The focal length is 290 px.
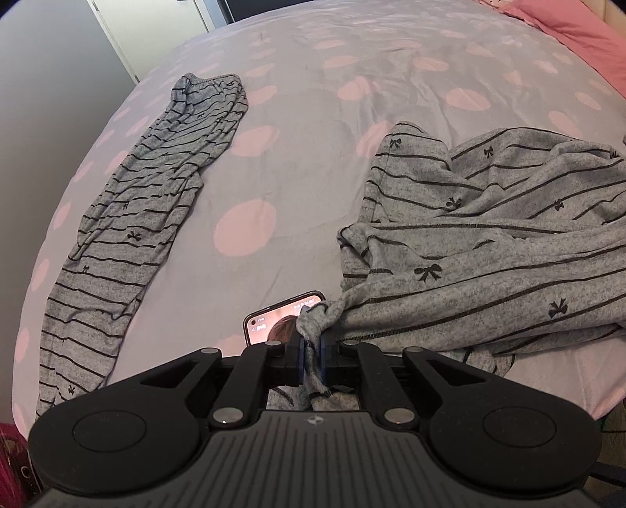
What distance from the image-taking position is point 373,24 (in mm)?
610

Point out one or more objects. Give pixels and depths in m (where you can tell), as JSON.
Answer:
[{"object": "phone", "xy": [273, 319], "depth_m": 0.235}, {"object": "pink pillow", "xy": [567, 23]}, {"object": "lilac dotted bed sheet", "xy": [313, 136], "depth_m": 0.350}]

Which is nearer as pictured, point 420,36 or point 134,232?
point 134,232

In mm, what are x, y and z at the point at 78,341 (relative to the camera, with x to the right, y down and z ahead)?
(-289, 98, 260)

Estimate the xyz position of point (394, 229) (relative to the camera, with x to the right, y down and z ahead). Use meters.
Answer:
(0.063, -0.026, 0.230)

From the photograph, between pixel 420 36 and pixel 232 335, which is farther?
pixel 420 36

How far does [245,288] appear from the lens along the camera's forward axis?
26.2 centimetres

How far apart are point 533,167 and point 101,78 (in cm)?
245.5

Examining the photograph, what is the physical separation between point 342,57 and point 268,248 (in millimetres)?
463

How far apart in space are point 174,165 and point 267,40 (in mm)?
625

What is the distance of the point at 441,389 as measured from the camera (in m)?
0.067

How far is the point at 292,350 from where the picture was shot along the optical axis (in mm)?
106

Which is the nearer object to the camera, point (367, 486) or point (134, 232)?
point (367, 486)

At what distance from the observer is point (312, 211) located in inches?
11.36

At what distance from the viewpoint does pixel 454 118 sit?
0.322m

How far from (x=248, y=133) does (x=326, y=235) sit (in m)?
0.224

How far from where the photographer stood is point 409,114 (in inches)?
13.32

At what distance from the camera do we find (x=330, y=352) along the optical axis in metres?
0.107
